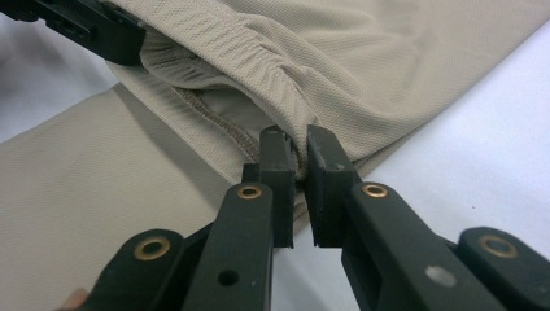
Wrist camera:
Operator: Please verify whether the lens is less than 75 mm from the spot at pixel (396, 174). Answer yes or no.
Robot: no
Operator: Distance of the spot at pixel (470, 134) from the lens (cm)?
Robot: 14 cm
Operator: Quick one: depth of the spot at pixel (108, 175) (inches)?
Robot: 6 in
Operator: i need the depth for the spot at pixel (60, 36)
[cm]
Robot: 20 cm
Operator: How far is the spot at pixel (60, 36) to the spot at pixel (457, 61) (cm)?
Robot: 27 cm
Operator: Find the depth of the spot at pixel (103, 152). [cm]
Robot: 15 cm
